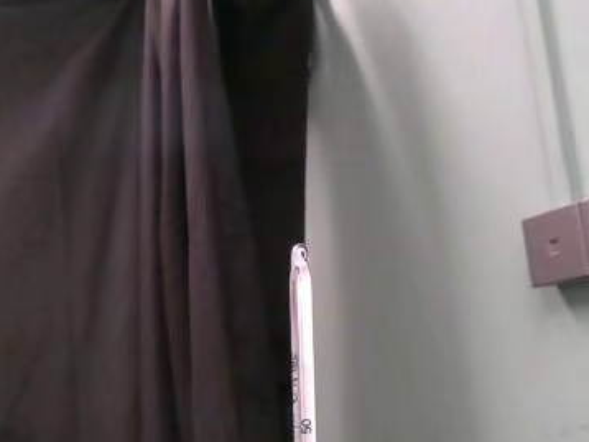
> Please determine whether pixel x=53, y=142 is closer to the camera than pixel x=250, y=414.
No.
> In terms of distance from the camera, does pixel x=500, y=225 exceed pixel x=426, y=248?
No.
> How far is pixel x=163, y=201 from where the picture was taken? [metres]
The camera is 1.048 m from pixel x=163, y=201.
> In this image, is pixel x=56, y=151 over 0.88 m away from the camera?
Yes.
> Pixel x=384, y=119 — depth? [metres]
1.157 m or so.
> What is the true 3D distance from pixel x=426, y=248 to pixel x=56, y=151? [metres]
Close to 0.693 m.
